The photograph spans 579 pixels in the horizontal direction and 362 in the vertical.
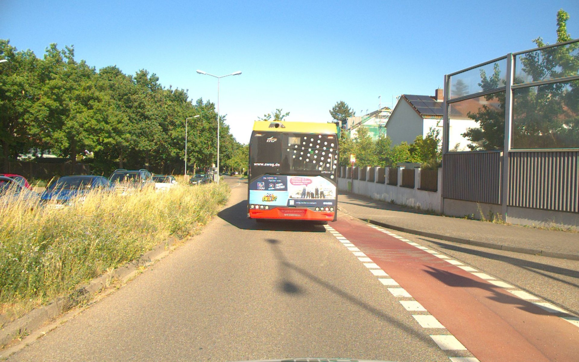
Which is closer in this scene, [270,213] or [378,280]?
[378,280]

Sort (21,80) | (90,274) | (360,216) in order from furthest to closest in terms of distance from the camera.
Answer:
(21,80) > (360,216) > (90,274)

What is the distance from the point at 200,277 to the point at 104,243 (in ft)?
4.92

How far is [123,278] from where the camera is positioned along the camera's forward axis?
23.6 feet

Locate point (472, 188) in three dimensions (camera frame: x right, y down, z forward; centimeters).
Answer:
(668, 36, 1824)

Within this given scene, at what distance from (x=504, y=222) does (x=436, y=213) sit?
4312mm

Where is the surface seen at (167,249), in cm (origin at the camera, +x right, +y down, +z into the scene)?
(-261, 139, 1000)

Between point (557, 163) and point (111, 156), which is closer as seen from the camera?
point (557, 163)

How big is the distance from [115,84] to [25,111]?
26229mm

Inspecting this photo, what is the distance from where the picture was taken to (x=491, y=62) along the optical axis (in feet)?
57.5

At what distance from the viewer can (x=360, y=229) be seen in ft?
51.5

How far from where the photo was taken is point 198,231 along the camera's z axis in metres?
13.2

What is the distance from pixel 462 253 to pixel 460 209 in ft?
28.4

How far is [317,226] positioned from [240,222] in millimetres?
2589

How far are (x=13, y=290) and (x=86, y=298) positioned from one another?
86 cm

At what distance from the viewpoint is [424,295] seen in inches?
269

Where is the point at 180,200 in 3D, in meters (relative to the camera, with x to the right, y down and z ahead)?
(-3.46, 0.65, 14.80)

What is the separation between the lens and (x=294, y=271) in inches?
325

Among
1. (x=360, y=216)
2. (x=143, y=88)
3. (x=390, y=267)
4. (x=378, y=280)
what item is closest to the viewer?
(x=378, y=280)

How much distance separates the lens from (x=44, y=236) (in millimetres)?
6529

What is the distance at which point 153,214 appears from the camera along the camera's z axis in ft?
38.5

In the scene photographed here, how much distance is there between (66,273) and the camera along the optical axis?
596 centimetres

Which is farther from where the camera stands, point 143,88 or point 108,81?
point 143,88
